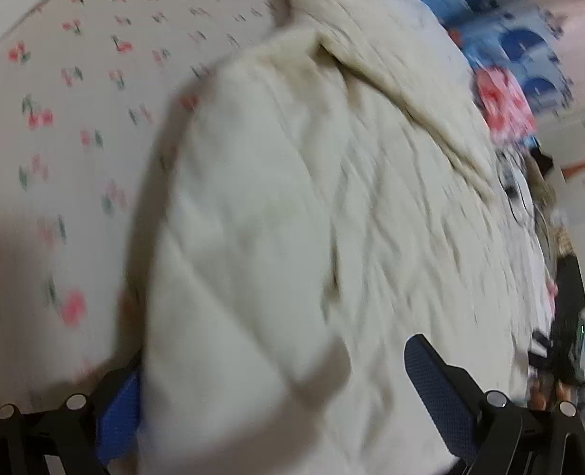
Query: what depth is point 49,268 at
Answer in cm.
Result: 8.5 centimetres or so.
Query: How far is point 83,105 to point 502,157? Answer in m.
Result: About 1.138 metres, straight-line.
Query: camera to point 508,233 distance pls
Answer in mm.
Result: Its depth is about 636 millimetres.
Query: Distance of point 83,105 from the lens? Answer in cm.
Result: Around 10.8 centimetres.
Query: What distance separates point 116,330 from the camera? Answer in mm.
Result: Depth: 98 millimetres.
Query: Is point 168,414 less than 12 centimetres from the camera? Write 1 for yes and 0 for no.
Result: 1
